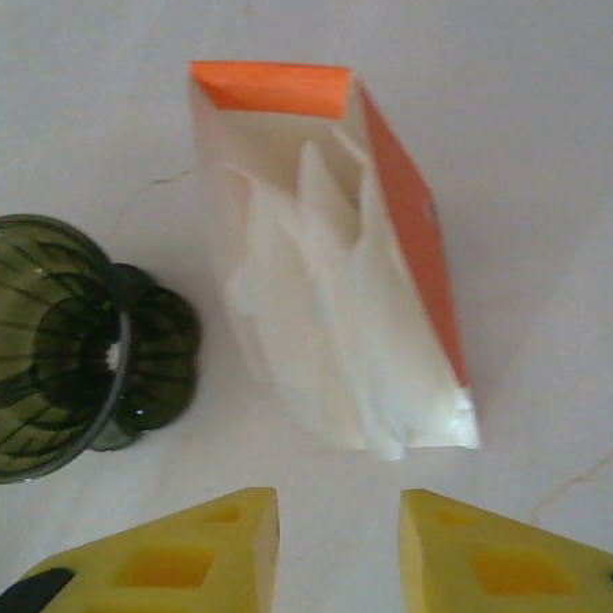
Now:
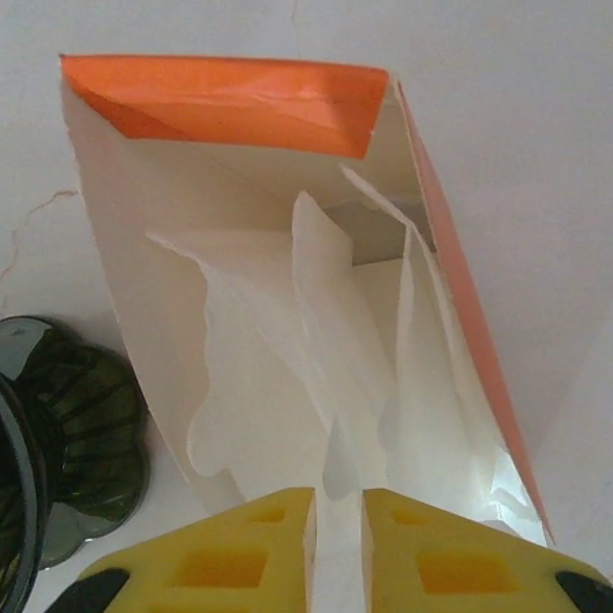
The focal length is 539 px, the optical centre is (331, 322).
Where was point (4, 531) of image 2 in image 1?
[86, 407]
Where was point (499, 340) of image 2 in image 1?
[469, 305]
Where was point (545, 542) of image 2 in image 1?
[495, 466]
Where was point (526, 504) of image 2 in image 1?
[476, 431]
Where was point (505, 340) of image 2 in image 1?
[474, 306]
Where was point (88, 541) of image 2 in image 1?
[143, 432]
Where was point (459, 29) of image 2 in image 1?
[454, 79]
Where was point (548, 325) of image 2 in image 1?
[508, 296]
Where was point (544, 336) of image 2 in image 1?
[504, 304]
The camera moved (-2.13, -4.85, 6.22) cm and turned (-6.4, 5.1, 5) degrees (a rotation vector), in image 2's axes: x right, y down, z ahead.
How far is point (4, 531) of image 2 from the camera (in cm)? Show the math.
Same point in image 1: (86, 407)
Lens distortion: small
Without the rotation = (86, 407) rotated by (6.4, -5.1, -5) degrees = (36, 372)
Parallax in y = 372 - 531 = -159 px
Pixels from centre = 372 - 322 = 50 px
Depth = (focal length × move down - pixels from centre × move ahead) / parallax = (539 × (-4.85) - 50 × 6.22) / (-159) = (-2614.15 - 311) / (-159) = -2925.15 / (-159) = 18.4 cm
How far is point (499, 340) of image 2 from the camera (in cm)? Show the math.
Same point in image 1: (469, 305)
Lens distortion: small
Without the rotation = (469, 305) rotated by (6.4, -5.1, -5) degrees = (416, 235)
Parallax in y = 235 - 340 = -105 px
Pixels from centre = 235 - 322 = -87 px
Depth = (focal length × move down - pixels from centre × move ahead) / parallax = (539 × (-4.85) - (-87) × 6.22) / (-105) = (-2614.15 - (-541.14)) / (-105) = -2073.01 / (-105) = 19.7 cm
